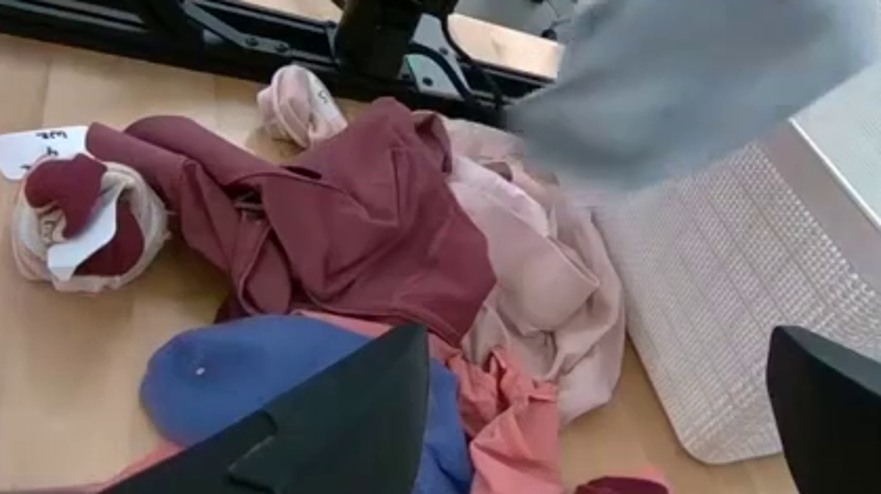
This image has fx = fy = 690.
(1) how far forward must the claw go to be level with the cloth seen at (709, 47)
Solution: 16.0 cm
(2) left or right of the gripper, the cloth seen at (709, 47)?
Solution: right
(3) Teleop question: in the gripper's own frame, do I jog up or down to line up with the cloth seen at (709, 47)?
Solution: up
